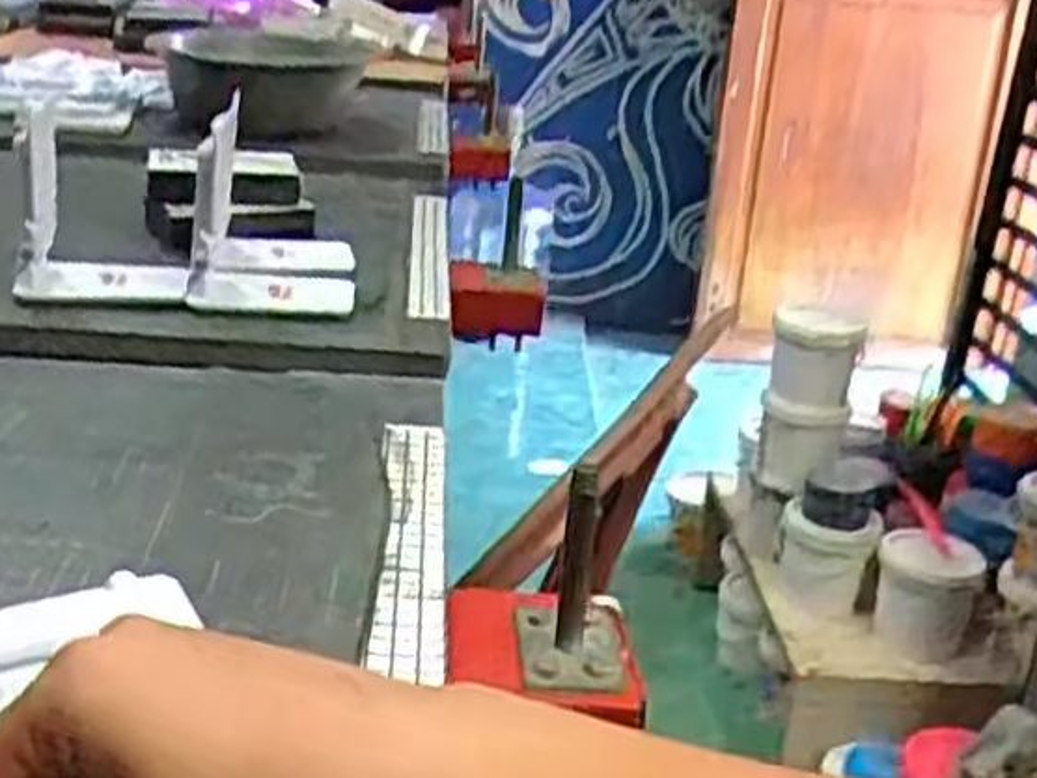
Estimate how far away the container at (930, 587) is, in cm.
154.9
